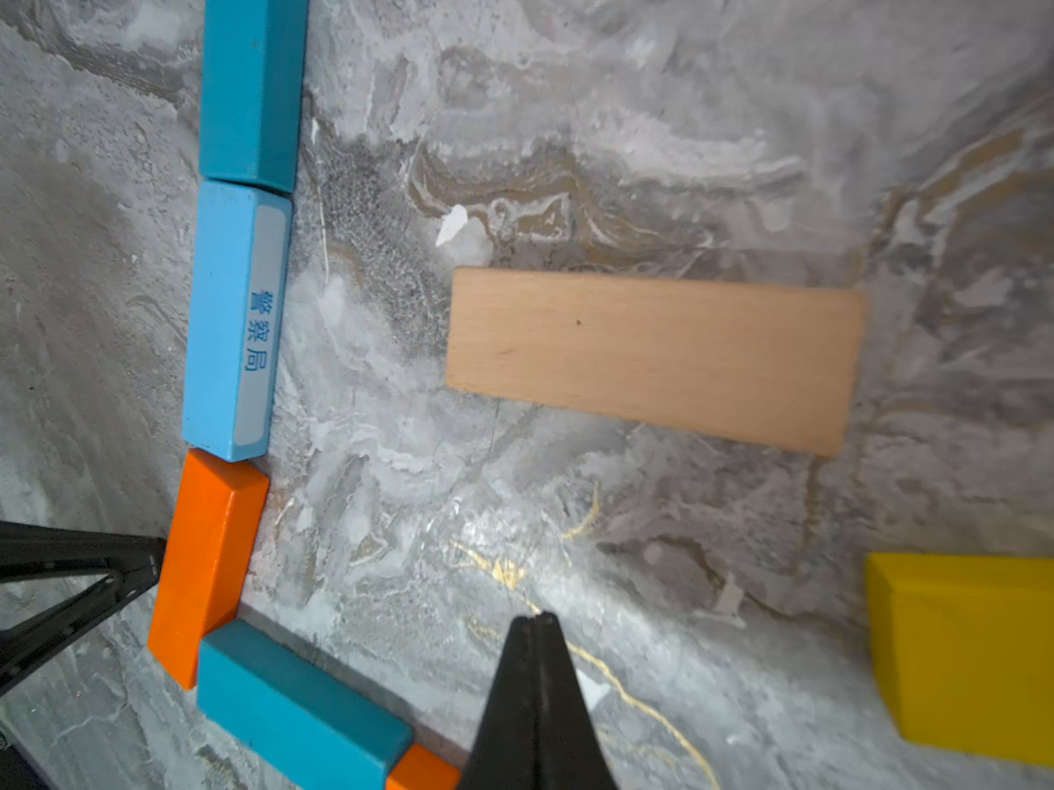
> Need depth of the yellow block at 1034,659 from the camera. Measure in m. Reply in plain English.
The yellow block at 1034,659 lies at roughly 0.077 m from the camera.
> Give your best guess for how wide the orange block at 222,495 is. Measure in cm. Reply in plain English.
To grasp the orange block at 222,495, the gripper must open about 3.1 cm.
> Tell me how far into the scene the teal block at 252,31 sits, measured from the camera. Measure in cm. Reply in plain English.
In camera coordinates, the teal block at 252,31 has a depth of 13.4 cm.
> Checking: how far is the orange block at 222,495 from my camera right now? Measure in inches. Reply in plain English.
Relative to the camera, the orange block at 222,495 sits at a depth of 6.1 in.
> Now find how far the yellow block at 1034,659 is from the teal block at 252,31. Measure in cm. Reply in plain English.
The real-world distance between the teal block at 252,31 and the yellow block at 1034,659 is approximately 23.3 cm.
